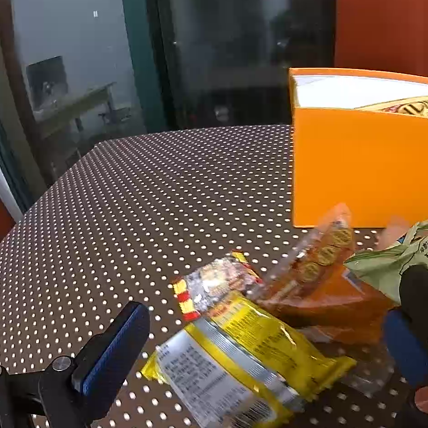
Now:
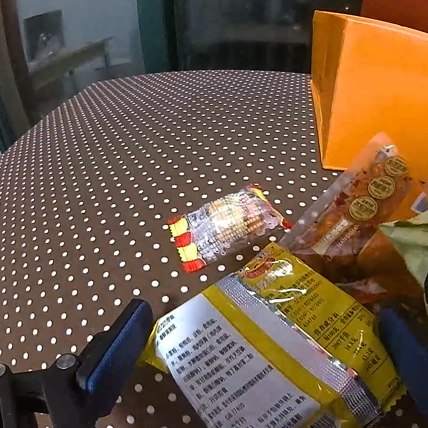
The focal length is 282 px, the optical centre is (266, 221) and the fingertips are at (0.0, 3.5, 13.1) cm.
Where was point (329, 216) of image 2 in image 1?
[284, 277]
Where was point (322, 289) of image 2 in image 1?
[262, 321]
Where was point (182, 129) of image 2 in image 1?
[180, 197]
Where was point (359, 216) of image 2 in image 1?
[305, 278]
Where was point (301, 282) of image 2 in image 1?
[247, 317]
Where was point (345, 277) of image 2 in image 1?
[287, 322]
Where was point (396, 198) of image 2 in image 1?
[334, 265]
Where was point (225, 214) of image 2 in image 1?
[212, 277]
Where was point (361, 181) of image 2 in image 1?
[313, 249]
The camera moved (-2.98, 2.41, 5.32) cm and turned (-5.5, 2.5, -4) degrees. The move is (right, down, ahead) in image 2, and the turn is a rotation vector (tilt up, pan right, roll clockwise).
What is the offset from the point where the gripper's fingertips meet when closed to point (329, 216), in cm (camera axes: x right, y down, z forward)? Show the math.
Same point in image 1: (284, 277)
Lens distortion: small
With the camera's turn undone = (284, 277) rotated by (5.5, -2.5, 4) degrees = (269, 250)
Shift in x = 269 - 329 = -60 px
Pixels from centre = 269 - 266 = 3 px
Depth = (focal length * move right - pixels from centre * move ahead) / shift = (282 * (-2.98) - 3 * 5.32) / (-60) = (-840.36 - 15.96) / (-60) = -856.32 / (-60) = 14.3 cm
Right of the camera = (x - centre x) * depth / focal length = (329 - 266) * 14.3 / 282 = 3.2 cm
Down from the camera = (y - centre y) * depth / focal length = (216 - 221) * 14.3 / 282 = -0.3 cm
Offset = (right, down, depth) - fingertips = (3.2, -0.3, 14.3) - (0.0, 3.5, 13.1) = (3.2, -3.8, 1.2) cm
Would closing now pinch that exact spot? no
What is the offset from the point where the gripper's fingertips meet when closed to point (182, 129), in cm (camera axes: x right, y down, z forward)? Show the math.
Same point in image 1: (180, 197)
Lens distortion: too large to triangulate
Depth: about 26.8 cm
Right of the camera: about -8.6 cm
Down from the camera: about -9.4 cm
Offset = (right, down, depth) - fingertips = (-8.6, -9.4, 26.8) - (0.0, 3.5, 13.1) = (-8.6, -12.9, 13.7) cm
Would closing now pinch that exact spot? no
